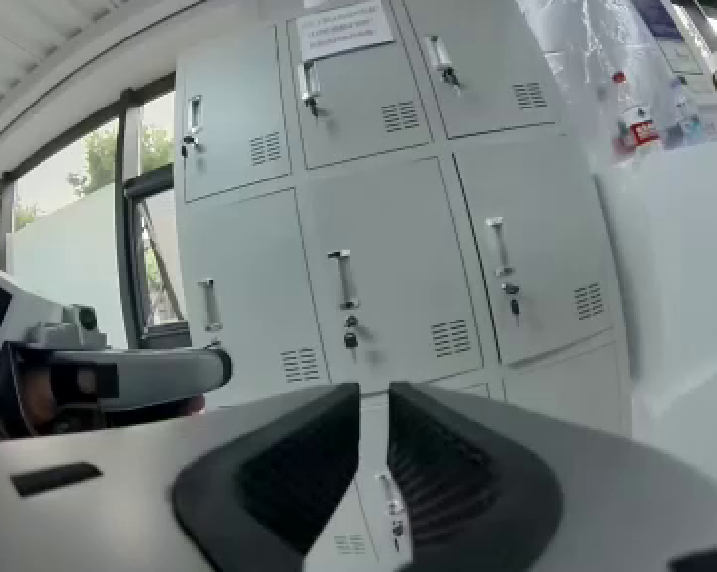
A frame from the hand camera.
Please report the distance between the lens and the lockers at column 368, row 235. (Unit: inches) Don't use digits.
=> Twenty-two inches
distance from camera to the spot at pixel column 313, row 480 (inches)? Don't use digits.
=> Three inches
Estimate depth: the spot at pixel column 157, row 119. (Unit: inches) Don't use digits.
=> Sixty-one inches
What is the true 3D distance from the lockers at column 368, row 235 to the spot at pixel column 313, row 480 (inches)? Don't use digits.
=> Nineteen inches
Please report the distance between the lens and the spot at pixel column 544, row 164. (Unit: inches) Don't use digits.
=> Twenty inches
